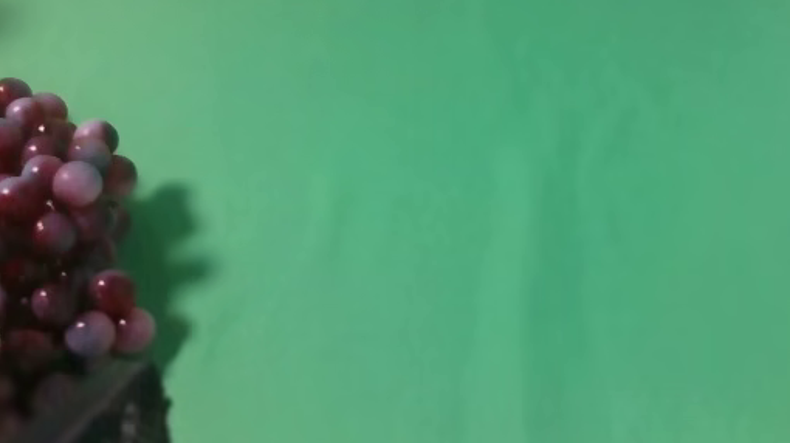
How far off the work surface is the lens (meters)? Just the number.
0.343

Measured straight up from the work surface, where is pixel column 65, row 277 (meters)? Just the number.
0.032

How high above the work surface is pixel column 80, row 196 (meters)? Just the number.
0.055

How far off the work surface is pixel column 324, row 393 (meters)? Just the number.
0.000

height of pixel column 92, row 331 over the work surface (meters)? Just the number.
0.029

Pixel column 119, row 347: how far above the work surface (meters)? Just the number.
0.015

